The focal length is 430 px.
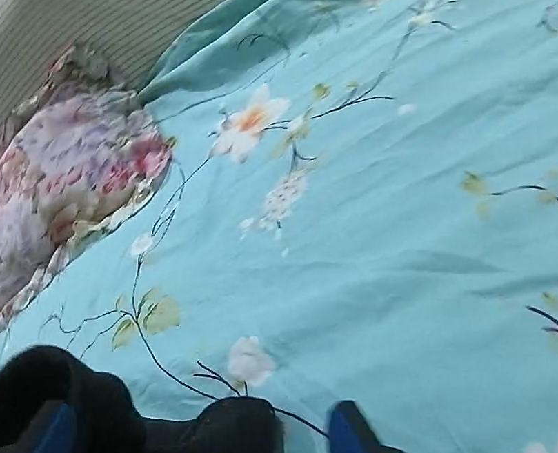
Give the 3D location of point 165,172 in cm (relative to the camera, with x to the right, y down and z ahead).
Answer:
(-13.2, -6.6, 49.1)

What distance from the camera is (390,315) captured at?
0.17 meters

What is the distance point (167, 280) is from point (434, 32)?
0.975 ft

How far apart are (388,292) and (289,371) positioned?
6.0 cm

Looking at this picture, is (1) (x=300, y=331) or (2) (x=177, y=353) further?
(2) (x=177, y=353)

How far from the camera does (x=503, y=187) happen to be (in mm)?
176

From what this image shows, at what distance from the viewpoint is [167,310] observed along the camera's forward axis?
31.2 centimetres

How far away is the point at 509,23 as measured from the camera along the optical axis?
23.9cm

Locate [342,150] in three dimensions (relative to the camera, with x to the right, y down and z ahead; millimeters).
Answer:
(45, -53, 290)

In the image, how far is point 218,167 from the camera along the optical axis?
0.42 metres

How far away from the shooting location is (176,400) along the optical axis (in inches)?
9.27

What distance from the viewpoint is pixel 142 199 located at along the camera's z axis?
490 mm

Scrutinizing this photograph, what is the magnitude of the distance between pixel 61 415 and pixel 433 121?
240 millimetres

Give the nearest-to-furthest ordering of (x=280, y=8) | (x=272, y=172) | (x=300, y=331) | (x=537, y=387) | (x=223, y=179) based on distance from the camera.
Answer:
(x=537, y=387) → (x=300, y=331) → (x=272, y=172) → (x=223, y=179) → (x=280, y=8)

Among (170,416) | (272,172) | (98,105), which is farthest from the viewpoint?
(98,105)

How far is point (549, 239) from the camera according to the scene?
5.64 inches

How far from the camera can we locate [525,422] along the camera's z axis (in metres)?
0.11

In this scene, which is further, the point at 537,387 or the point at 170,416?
the point at 170,416

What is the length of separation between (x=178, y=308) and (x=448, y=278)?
0.21m

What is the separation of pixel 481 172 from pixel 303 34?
1.146ft

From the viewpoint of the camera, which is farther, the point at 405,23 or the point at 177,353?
the point at 405,23

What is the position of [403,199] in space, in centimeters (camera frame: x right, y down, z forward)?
(6.6, -1.6, 22.0)

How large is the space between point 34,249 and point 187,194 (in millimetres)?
298
